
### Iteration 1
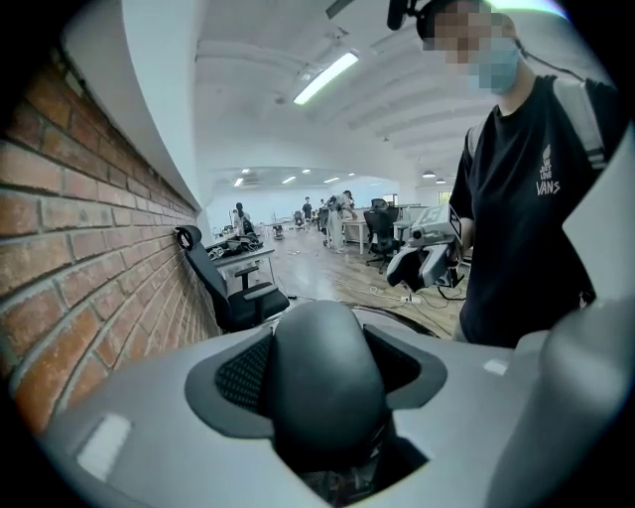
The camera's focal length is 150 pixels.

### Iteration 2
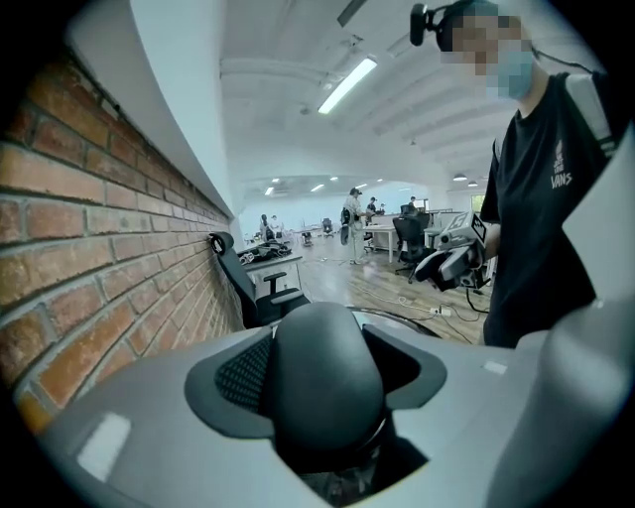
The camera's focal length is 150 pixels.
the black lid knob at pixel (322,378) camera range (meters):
0.07
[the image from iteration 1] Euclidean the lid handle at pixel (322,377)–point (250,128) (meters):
3.45
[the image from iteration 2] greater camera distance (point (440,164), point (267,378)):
point (440,164)
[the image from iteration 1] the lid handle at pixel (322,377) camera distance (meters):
0.07
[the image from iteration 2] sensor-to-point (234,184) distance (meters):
2.37
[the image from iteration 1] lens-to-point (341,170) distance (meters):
3.68
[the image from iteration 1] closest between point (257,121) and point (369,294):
point (369,294)
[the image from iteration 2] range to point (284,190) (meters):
5.15
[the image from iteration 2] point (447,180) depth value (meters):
3.90
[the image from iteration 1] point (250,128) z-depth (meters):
2.19
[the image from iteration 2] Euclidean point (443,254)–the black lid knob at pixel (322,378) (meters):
0.36
